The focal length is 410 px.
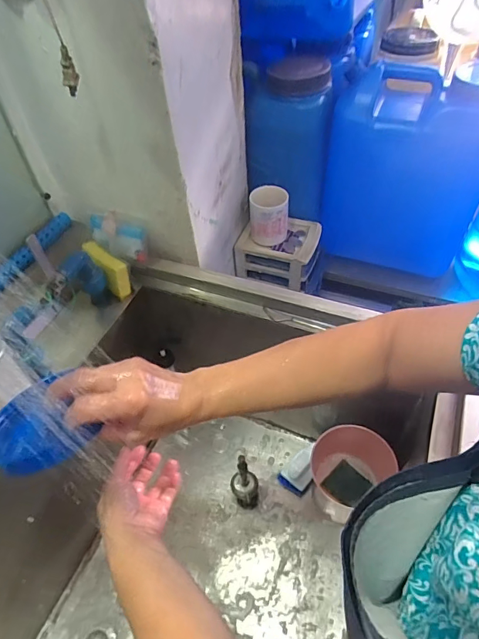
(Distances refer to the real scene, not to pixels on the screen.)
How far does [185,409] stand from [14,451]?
0.163m

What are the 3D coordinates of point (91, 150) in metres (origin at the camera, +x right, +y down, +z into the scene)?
(-0.226, -0.258, 0.642)

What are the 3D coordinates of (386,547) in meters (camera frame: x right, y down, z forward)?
(0.111, 0.173, 0.299)

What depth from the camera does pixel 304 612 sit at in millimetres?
715

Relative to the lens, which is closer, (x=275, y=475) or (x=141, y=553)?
(x=141, y=553)

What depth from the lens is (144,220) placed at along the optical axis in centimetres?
70.0

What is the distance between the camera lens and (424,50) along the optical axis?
0.900m

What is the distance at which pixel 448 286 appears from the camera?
999mm

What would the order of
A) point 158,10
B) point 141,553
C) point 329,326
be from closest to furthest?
point 141,553 < point 158,10 < point 329,326

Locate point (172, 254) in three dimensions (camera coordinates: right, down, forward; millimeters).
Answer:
(-121, -116, 742)

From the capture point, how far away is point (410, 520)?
0.287 metres

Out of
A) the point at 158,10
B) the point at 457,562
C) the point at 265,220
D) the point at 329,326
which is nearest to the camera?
the point at 457,562

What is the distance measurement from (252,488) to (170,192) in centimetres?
56.2

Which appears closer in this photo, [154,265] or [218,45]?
[218,45]

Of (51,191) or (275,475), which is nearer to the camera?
(51,191)

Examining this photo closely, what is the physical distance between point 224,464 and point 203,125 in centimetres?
67.6

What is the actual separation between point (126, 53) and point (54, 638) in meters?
0.921

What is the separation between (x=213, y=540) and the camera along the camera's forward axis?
2.627ft

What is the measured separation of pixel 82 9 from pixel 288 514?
2.874 feet

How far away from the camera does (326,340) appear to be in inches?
16.12

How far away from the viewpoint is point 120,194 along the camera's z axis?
684mm

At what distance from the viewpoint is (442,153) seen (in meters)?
0.876

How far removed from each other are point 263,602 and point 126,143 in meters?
0.814
